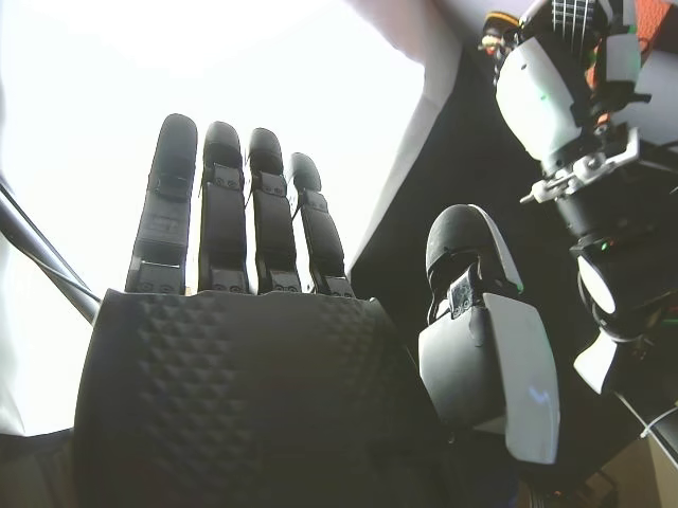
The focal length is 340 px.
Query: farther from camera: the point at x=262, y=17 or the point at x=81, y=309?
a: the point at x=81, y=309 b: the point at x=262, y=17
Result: b
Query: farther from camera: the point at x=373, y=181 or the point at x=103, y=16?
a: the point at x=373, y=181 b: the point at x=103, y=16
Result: a
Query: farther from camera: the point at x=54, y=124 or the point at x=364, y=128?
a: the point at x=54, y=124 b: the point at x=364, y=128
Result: b
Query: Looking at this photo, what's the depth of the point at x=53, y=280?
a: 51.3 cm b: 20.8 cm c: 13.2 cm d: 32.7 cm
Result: d
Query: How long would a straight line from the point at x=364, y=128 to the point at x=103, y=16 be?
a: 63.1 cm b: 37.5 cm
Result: b
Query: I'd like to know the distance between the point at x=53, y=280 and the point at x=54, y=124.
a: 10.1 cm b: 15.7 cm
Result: b
